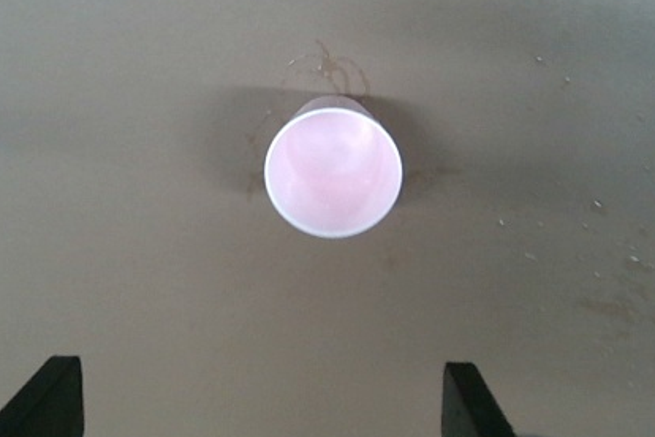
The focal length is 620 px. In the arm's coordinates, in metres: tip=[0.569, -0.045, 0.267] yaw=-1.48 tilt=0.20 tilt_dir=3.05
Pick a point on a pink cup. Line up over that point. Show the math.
Pink cup: pixel (334, 168)
Where the gripper would land: (301, 143)
Offset right in the picture ≈ 0.022 m
Offset up in the picture ≈ -0.019 m
Picture right, in the arm's axes = (cos(yaw), sin(yaw)) = (cos(-1.48), sin(-1.48)) = (0.091, -0.996)
Picture up, in the arm's axes = (-sin(yaw), cos(yaw)) = (0.996, 0.091)
Move = offset right × picture right + offset up × picture up = 0.022 × (0.091, -0.996) + (-0.019) × (0.996, 0.091) = (-0.017, -0.024) m
Goal = tip + move = (0.569, -0.045) + (-0.017, -0.024) = (0.552, -0.069) m
Length of the move = √((-0.017)² + (-0.024)²) = 0.029 m
Lined up to begin with (within 0.02 m)? 0.029 ≥ 0.02, so no
